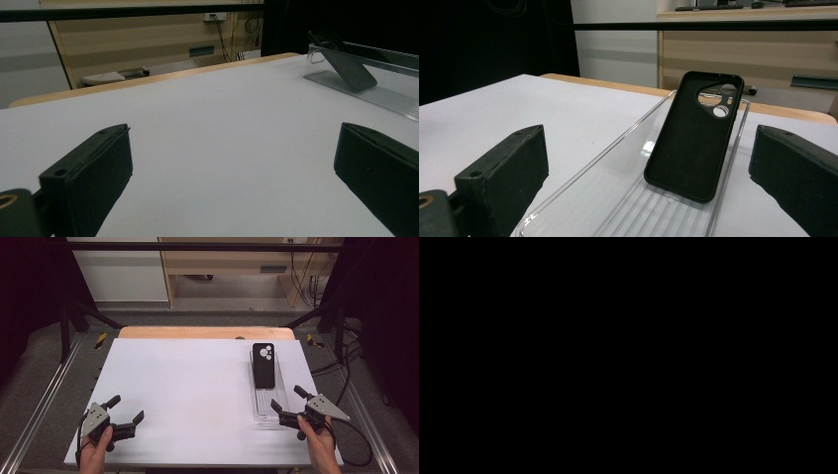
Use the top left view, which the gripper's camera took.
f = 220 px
point (144, 181) to the tray at (365, 91) dist - 0.401 meters
point (199, 23)-the tray at (365, 91) closer to camera - the tray at (365, 91)
point (5, 179) z-depth - 0.223 meters
point (199, 23) to point (203, 29) dist - 0.060 meters
range to point (203, 29) - 1.564 meters
